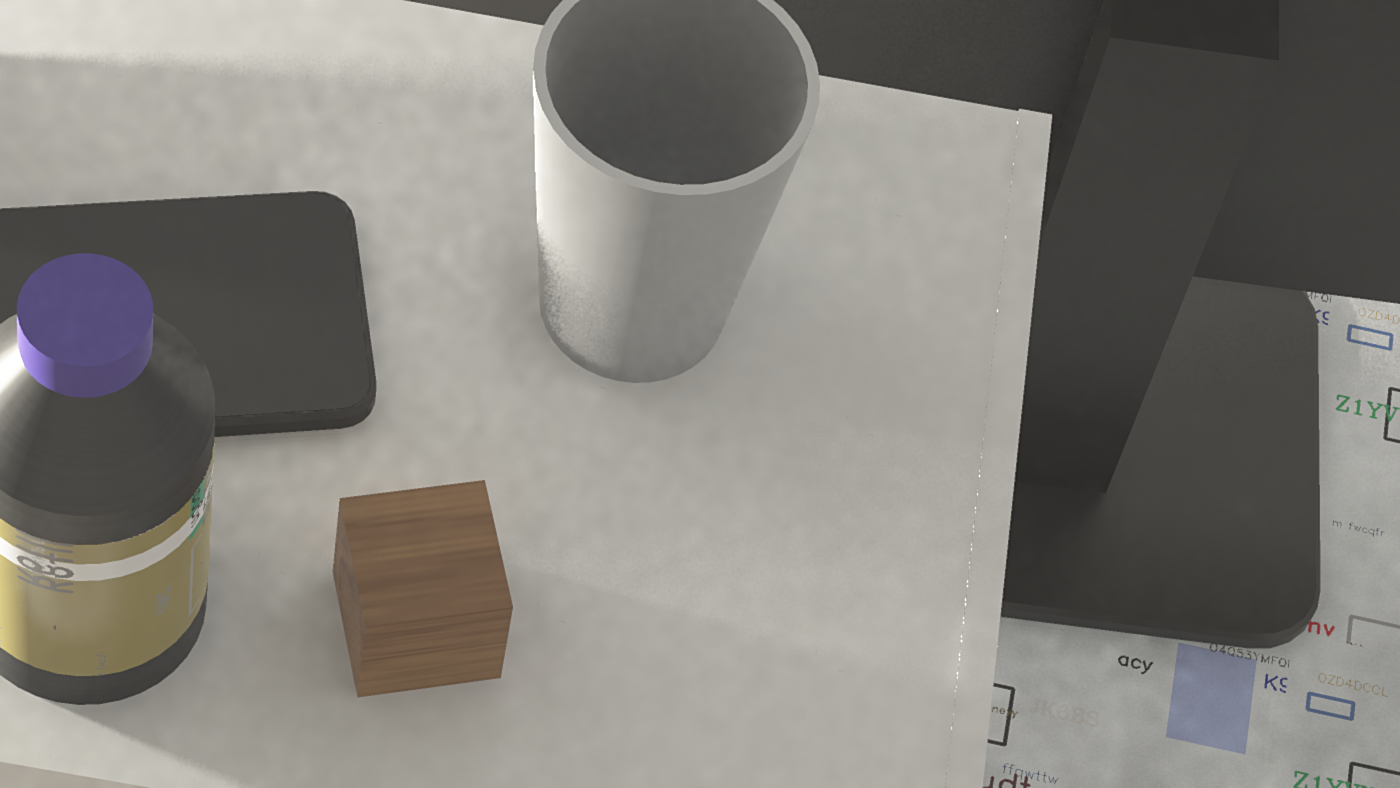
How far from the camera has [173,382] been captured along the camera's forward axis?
0.934m

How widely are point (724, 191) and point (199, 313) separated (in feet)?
0.512

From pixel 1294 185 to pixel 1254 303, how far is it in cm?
18.6

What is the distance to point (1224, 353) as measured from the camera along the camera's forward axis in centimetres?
158.3

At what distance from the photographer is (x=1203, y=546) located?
1535mm

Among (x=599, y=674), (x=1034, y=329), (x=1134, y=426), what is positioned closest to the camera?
(x=599, y=674)

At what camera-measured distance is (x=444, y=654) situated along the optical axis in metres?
1.007

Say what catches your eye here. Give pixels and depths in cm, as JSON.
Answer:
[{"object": "cup", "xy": [663, 121], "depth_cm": 106.4}, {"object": "cube", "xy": [421, 588], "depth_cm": 99.3}]

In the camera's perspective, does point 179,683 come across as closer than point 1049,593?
Yes

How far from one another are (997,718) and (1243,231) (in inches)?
7.92

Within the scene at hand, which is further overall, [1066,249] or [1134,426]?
[1134,426]

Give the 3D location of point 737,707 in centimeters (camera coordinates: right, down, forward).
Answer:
(0.9, 7.8, 102.8)

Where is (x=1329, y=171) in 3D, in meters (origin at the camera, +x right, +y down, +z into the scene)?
(0.216, -0.076, 1.408)

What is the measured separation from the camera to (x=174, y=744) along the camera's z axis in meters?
1.003

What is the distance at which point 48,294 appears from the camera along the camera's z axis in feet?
2.995

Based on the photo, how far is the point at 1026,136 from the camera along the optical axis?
3.722ft

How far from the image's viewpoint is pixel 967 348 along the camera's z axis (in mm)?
1095

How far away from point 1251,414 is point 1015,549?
0.379 ft
